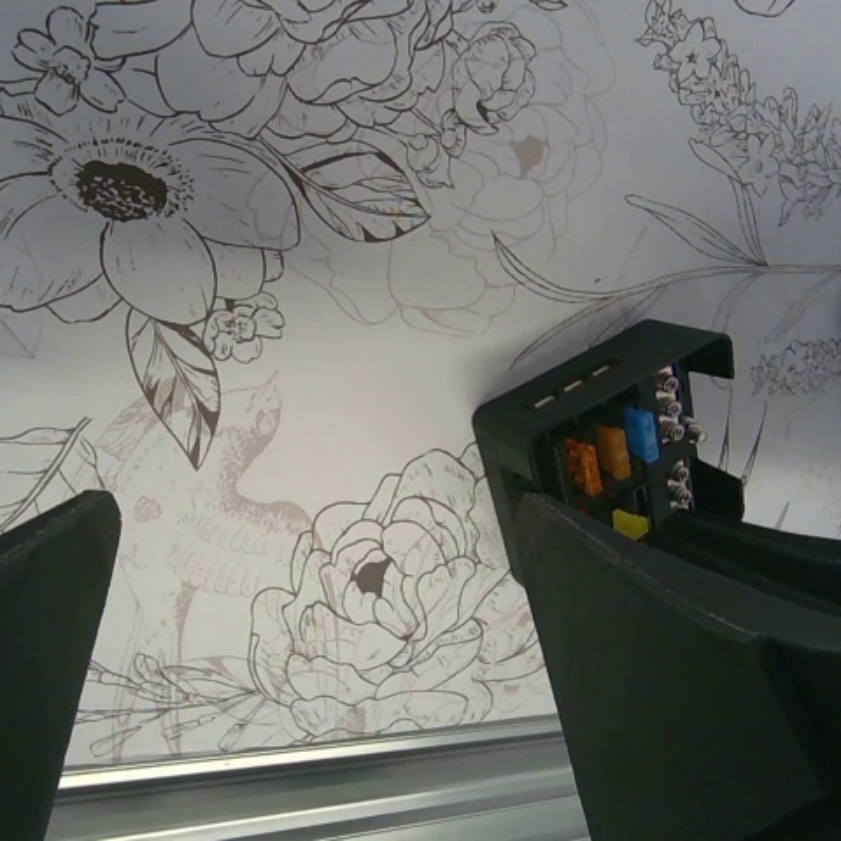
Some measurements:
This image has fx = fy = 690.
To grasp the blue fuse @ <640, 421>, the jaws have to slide right.
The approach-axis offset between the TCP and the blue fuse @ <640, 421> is 67 millimeters.
